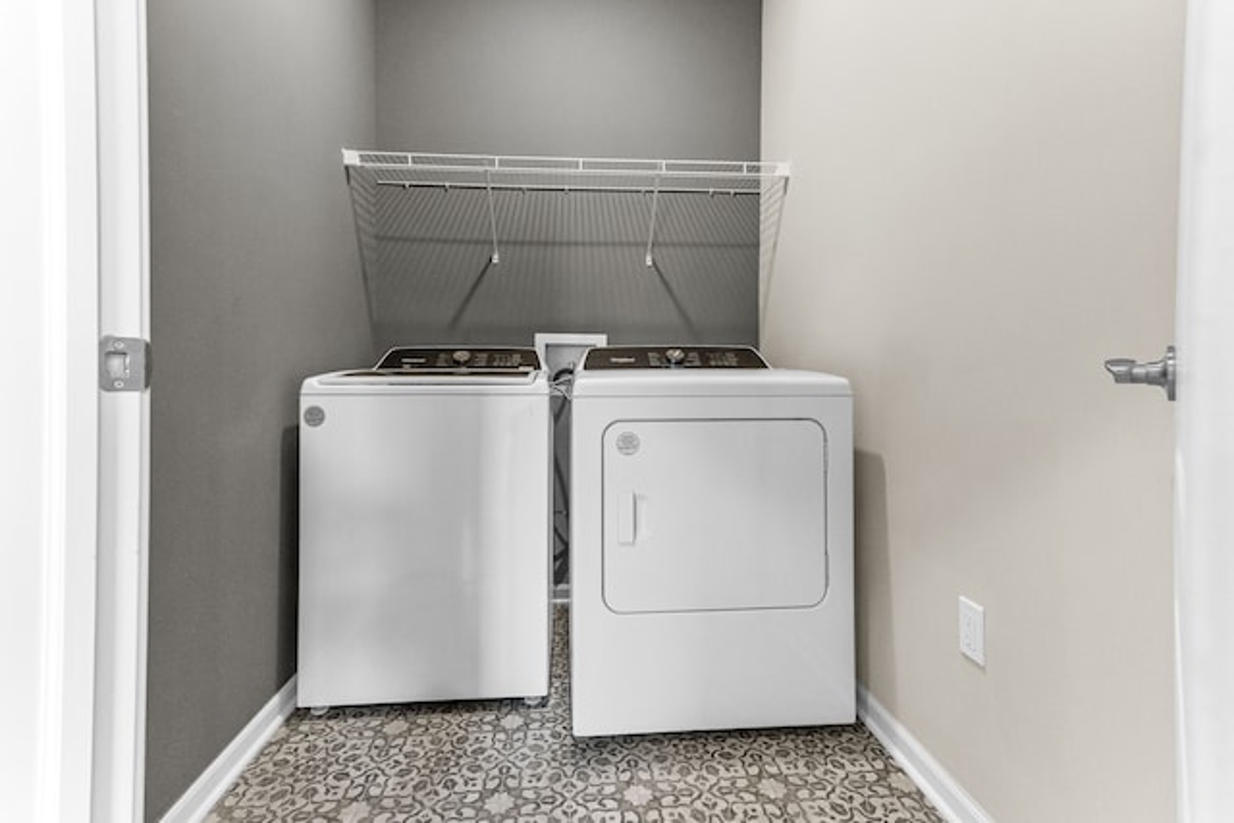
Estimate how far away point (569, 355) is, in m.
2.492
